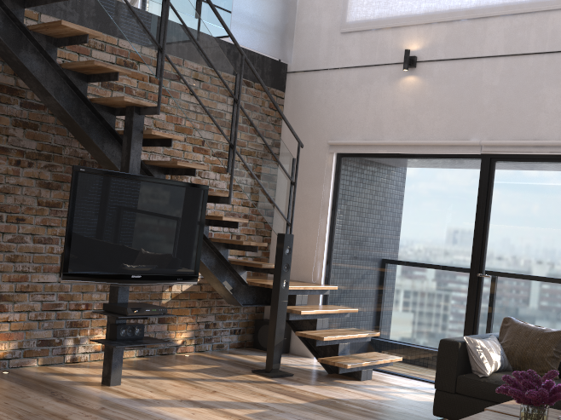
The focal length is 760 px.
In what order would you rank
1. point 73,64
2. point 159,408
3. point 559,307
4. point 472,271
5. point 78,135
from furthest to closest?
point 472,271
point 559,307
point 78,135
point 73,64
point 159,408

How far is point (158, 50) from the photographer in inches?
211

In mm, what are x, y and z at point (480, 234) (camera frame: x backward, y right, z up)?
(-6448, 1718, -213)

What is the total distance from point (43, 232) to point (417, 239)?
3.22 m

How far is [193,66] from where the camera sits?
5619 mm

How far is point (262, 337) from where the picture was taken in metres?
7.59

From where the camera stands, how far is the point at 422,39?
6929mm

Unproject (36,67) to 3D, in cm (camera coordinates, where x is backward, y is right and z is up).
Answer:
(-520, -164, 95)

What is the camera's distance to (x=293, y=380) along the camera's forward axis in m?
6.19

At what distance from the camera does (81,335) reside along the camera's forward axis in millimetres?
6128

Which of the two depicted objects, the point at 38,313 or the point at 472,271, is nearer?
the point at 38,313

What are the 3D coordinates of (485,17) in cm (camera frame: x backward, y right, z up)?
(-655, 176, 165)

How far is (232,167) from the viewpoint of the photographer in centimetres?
592

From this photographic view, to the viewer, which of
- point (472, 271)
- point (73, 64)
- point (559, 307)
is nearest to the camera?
point (73, 64)

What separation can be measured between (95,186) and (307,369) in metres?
2.77

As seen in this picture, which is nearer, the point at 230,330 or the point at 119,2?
the point at 119,2

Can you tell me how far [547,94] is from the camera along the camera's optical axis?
613 centimetres

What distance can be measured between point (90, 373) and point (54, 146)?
69.1 inches

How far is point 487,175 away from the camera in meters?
6.46

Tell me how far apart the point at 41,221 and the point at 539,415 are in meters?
3.89

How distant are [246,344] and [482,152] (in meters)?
3.04

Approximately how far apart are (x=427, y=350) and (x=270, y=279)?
1.72m
